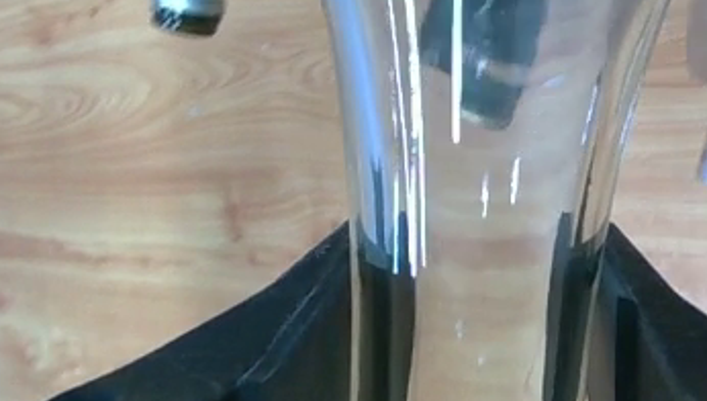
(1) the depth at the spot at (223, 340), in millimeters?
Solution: 97 mm.
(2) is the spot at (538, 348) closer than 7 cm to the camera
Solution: No.
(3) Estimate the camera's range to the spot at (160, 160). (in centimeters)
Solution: 66.3 cm.
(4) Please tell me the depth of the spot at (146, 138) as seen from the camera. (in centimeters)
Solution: 67.3 cm.
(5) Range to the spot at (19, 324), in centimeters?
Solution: 80.8 cm.
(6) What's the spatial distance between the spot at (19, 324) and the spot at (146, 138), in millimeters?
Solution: 237 mm.
